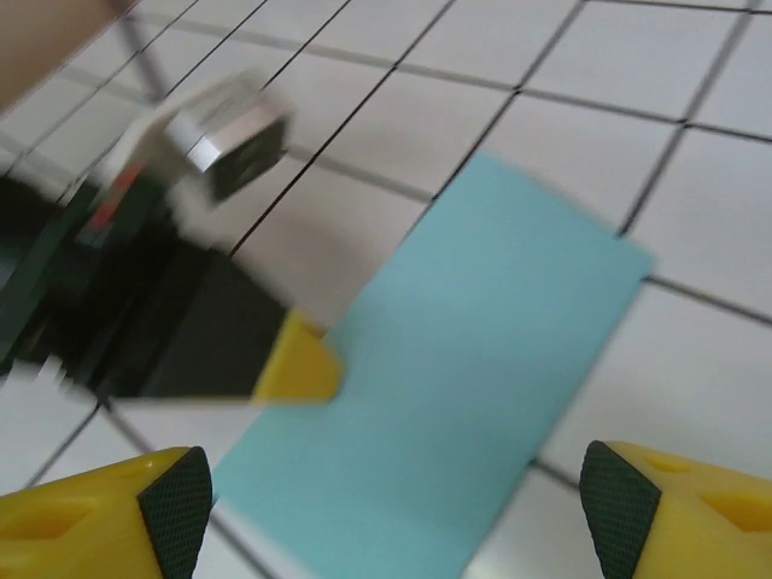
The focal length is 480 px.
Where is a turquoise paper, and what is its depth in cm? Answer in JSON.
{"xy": [473, 338], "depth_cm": 22.2}
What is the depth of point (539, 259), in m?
0.234
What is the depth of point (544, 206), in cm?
24.9
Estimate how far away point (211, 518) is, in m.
0.219
